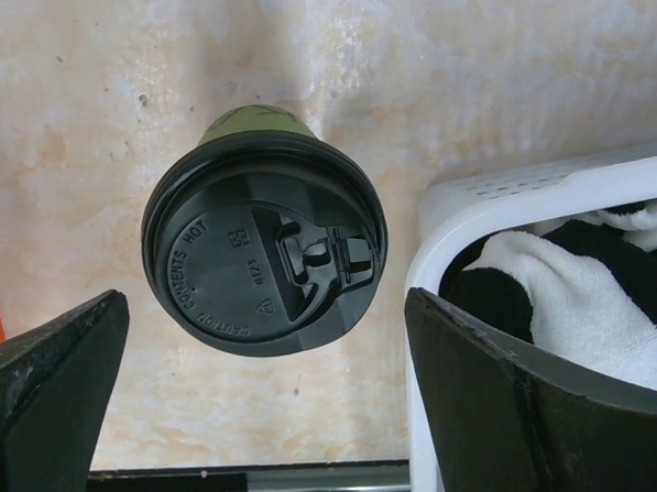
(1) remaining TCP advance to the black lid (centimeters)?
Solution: 2.0 cm
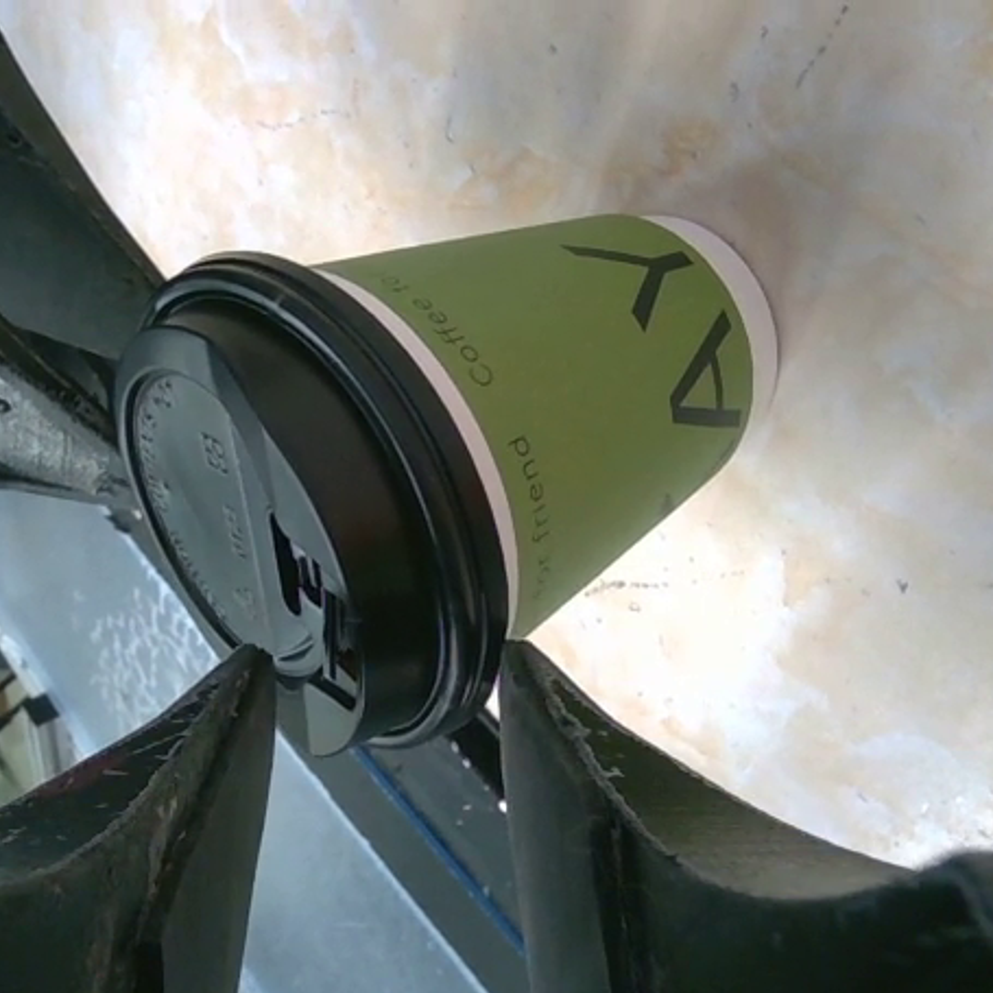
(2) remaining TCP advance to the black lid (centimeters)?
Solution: 1.2 cm
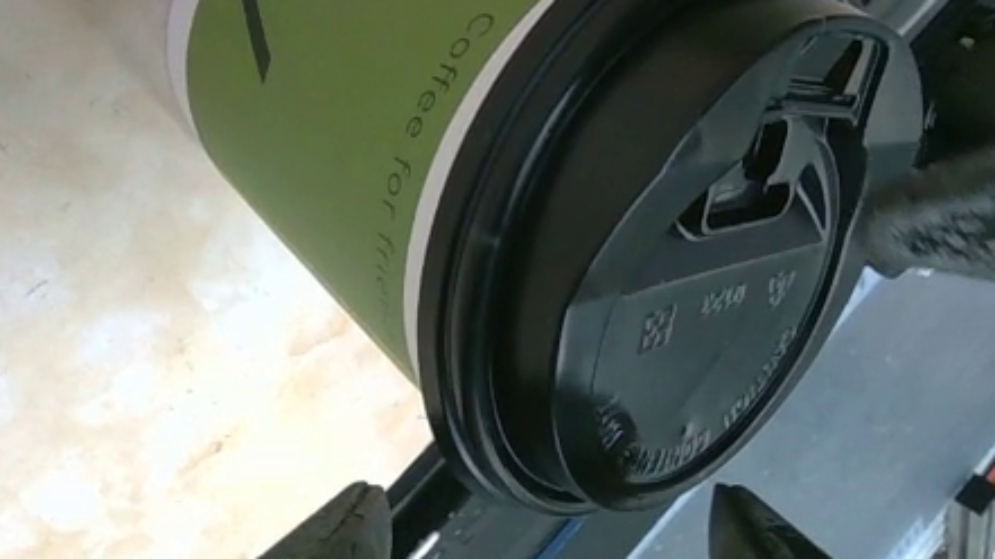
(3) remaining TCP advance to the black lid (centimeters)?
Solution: 0.8 cm
